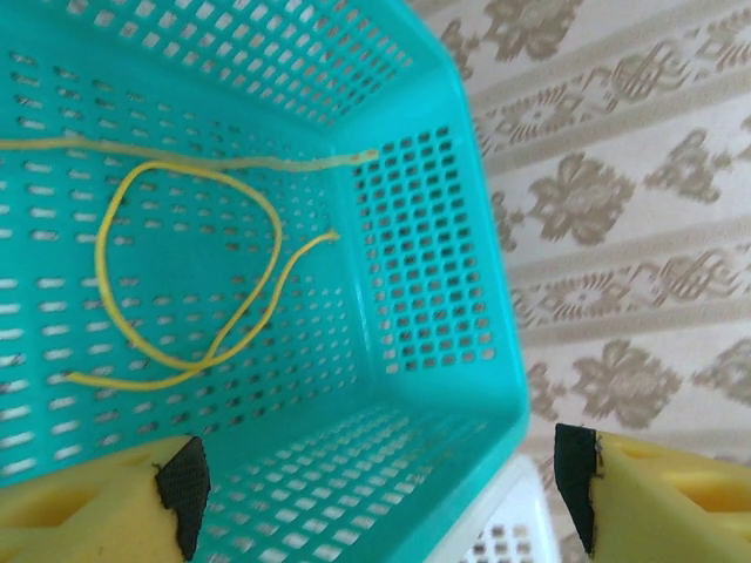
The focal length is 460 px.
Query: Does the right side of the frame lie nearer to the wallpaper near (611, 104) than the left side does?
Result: yes
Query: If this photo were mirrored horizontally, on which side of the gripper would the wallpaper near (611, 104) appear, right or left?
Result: left
